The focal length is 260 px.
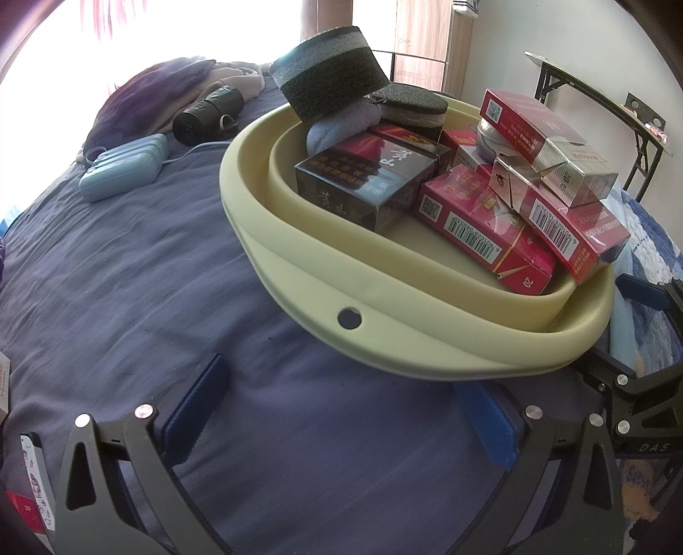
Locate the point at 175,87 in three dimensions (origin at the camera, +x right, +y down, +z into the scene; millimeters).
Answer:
(-240, -284, 241)

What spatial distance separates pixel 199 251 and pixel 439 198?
142 mm

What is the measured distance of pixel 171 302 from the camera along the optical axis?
4.95 inches

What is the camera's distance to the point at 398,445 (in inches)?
3.59

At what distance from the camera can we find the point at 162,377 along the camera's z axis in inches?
4.04

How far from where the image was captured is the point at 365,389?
0.348 ft

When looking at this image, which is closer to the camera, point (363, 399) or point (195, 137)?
point (363, 399)

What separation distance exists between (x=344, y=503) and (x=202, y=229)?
0.174m

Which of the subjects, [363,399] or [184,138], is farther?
[184,138]

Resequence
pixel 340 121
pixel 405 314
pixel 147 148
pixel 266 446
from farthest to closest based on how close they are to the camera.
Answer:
pixel 147 148
pixel 340 121
pixel 266 446
pixel 405 314

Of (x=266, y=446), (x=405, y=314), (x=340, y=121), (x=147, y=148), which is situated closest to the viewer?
(x=405, y=314)

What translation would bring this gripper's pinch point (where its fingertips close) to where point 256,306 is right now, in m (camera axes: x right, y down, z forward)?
(-0.042, -0.022, -0.004)

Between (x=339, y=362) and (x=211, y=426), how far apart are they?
67mm

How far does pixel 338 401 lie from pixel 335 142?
0.130m

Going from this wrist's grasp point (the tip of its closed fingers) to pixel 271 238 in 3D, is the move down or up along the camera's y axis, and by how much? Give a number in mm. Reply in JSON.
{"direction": "up", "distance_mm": 49}

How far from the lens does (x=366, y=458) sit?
0.290 ft

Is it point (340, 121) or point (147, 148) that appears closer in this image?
point (340, 121)

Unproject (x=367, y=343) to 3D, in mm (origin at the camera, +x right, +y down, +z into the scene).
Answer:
(7, 16, 67)

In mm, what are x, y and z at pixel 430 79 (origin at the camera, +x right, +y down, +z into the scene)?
(557, -1237, 1162)

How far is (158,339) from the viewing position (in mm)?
113

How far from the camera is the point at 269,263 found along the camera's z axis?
8.0cm

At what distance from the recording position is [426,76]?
116.1 cm

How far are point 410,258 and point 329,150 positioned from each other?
76mm

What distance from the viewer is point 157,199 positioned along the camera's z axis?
17.6 centimetres

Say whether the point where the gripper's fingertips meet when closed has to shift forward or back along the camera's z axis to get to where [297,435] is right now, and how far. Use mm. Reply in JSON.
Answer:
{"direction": "back", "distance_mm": 37}

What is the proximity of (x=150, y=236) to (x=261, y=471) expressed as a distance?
0.560 ft

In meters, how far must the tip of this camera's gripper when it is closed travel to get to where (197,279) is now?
0.089
